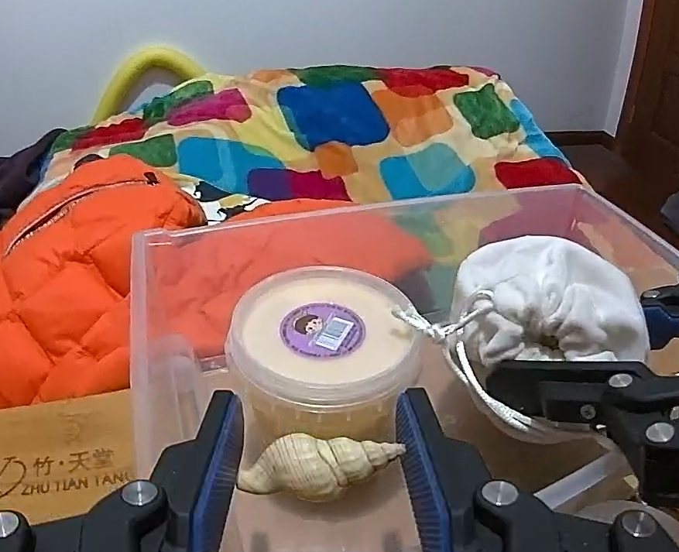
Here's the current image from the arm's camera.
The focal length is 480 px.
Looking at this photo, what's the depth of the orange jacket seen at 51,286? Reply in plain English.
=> It's roughly 27.3 cm from the lens.
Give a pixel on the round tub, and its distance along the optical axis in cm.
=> 322,333, 16.0 cm
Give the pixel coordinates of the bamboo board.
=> 36,449
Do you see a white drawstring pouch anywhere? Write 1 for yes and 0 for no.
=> 1
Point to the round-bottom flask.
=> I'd need a view that shows the round-bottom flask, and this one doesn't.
